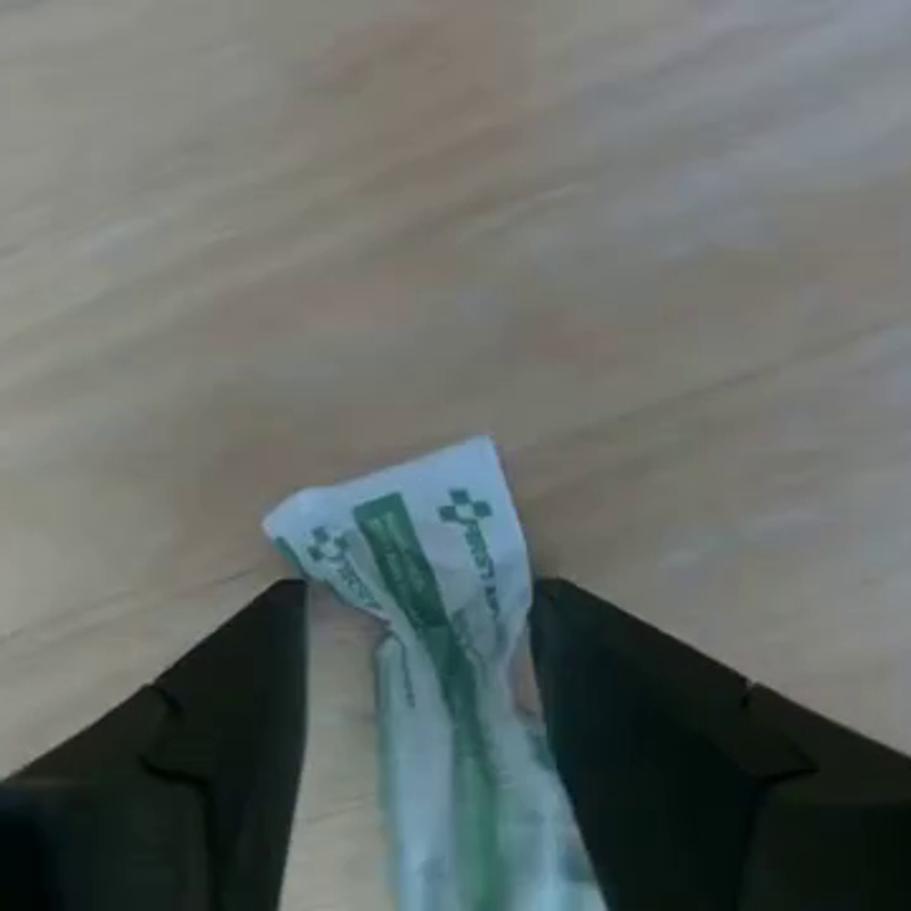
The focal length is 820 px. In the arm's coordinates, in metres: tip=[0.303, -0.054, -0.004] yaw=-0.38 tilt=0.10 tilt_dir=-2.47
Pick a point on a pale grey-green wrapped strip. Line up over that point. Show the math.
Pale grey-green wrapped strip: at (428, 570)
Where the gripper would land: (416, 606)
Error right in the image ≈ 0.001 m
Error up in the image ≈ 0.009 m
Image right, in the arm's axes = (cos(yaw), sin(yaw)) = (cos(-0.38), sin(-0.38)) = (0.929, -0.371)
Image up, in the arm's axes = (-sin(yaw), cos(yaw)) = (0.371, 0.929)
Move = error right × image right + error up × image up = 0.001 × (0.929, -0.371) + 0.009 × (0.371, 0.929) = (0.004, 0.008) m
Target = tip + move = (0.303, -0.054) + (0.004, 0.008) = (0.307, -0.046) m
Distance to move = √(0.004² + 0.008²) = 0.009 m
Lined up before the move (within 0.02 m)? 0.009 < 0.02, so yes
